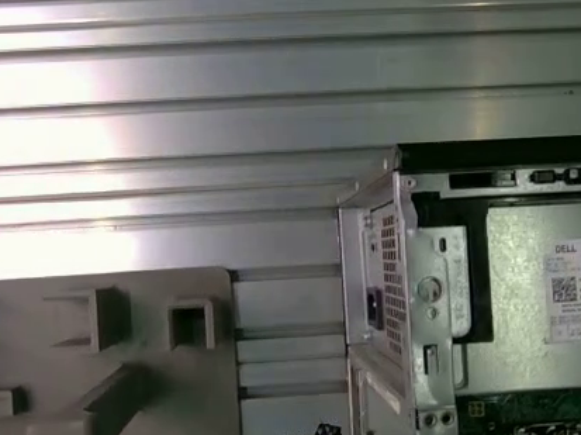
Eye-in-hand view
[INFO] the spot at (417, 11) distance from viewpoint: 15.7 in
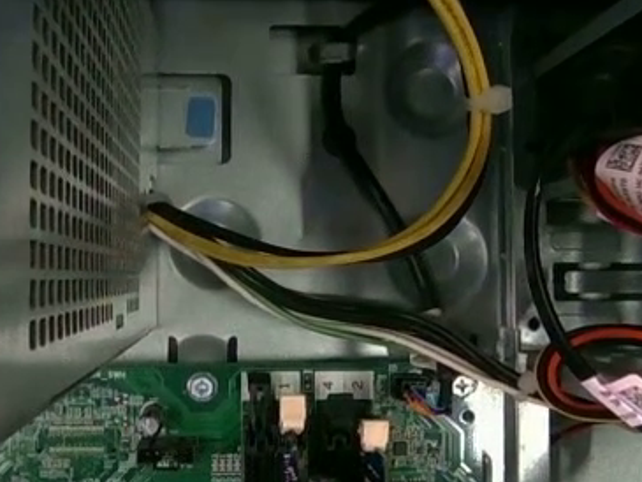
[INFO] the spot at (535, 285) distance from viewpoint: 5.7 in
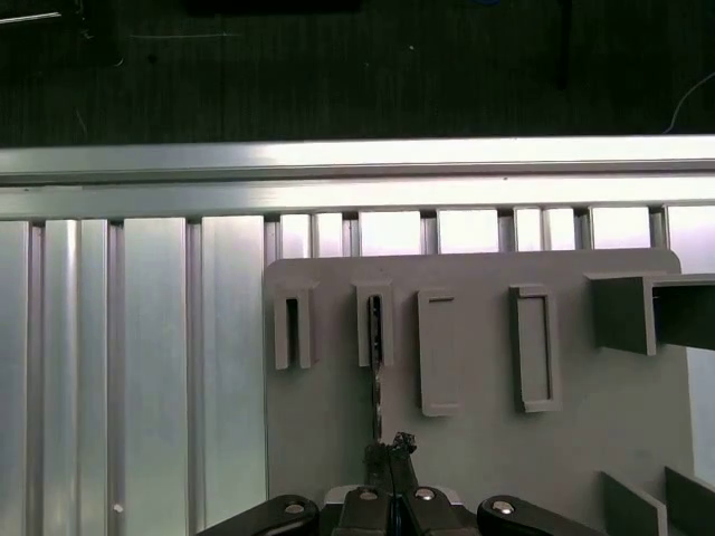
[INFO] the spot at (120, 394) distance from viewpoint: 8.6 in
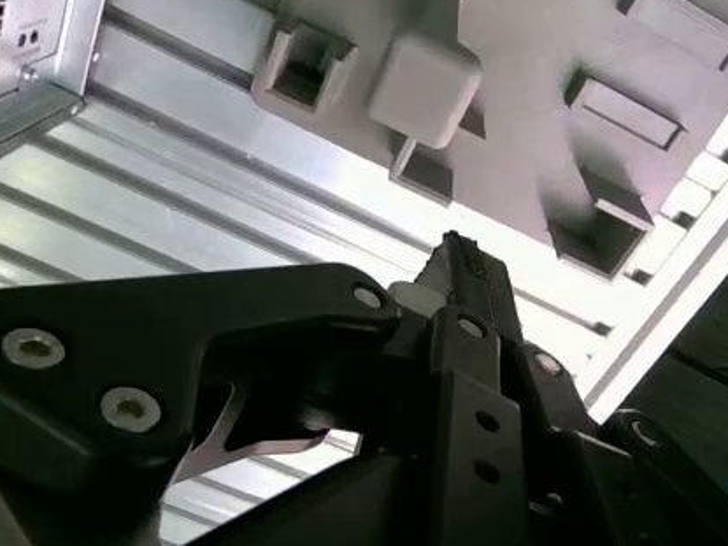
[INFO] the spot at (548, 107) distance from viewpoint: 13.5 in
